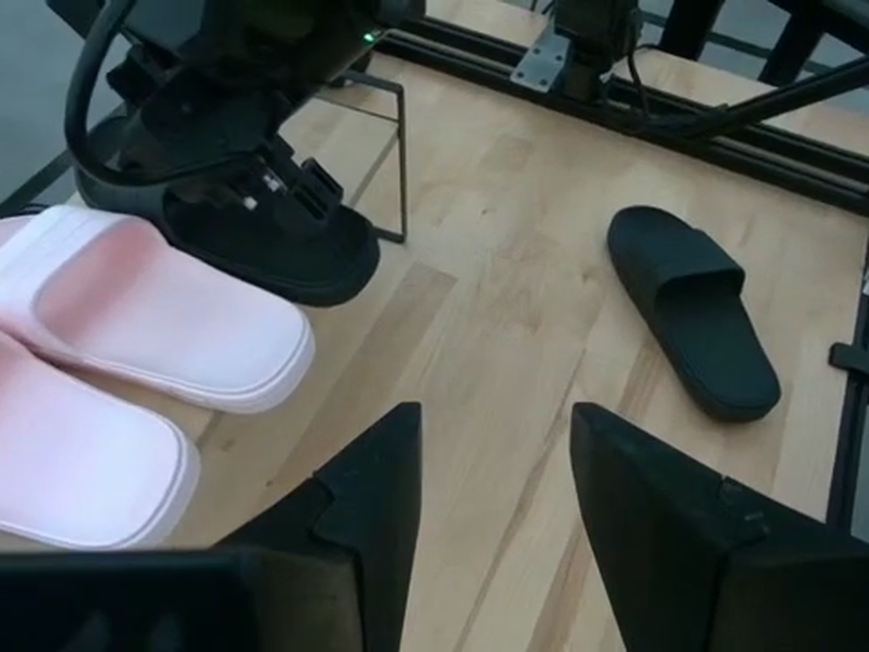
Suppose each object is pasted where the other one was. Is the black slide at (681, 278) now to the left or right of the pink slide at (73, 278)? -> left
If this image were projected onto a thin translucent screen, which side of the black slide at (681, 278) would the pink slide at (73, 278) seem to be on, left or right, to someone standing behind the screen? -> right
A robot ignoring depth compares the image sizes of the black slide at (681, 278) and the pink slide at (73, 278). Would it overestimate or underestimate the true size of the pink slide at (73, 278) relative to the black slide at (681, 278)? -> overestimate
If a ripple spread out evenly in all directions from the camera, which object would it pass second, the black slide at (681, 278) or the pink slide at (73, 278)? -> the black slide
